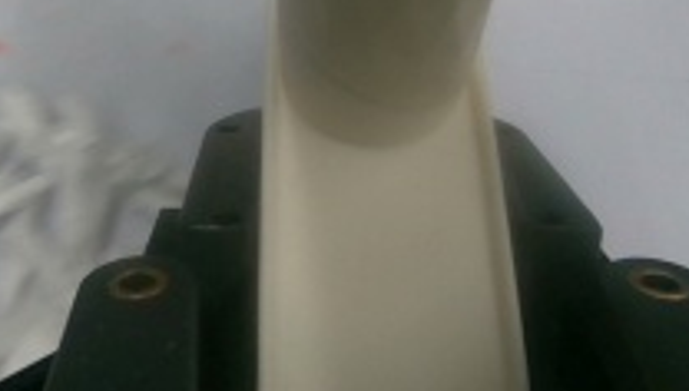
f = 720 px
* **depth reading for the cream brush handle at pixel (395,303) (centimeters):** 8
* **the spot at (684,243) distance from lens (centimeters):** 20
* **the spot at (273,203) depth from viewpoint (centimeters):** 8
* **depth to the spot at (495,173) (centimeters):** 9
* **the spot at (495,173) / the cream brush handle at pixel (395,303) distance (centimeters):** 2
